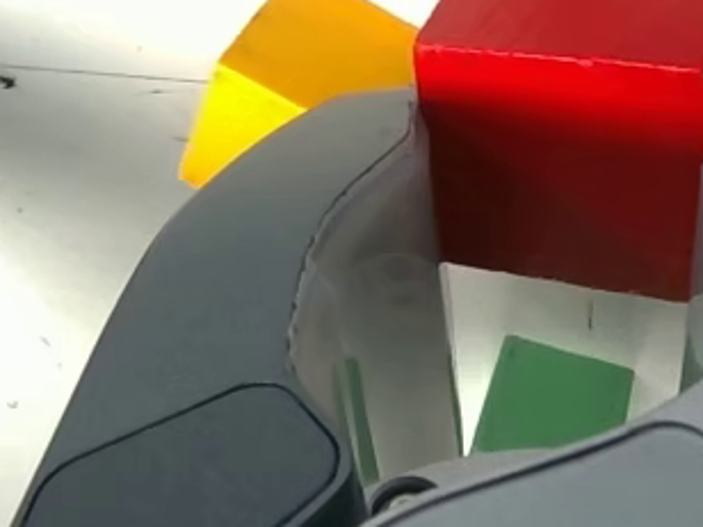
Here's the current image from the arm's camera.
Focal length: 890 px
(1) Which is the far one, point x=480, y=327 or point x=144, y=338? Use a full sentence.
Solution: Depth comparison of point x=480, y=327 and point x=144, y=338: the farther is point x=480, y=327.
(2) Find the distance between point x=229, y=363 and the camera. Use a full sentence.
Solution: The camera sees point x=229, y=363 at a depth of 8.1 cm.
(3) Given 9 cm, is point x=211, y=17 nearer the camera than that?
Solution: No
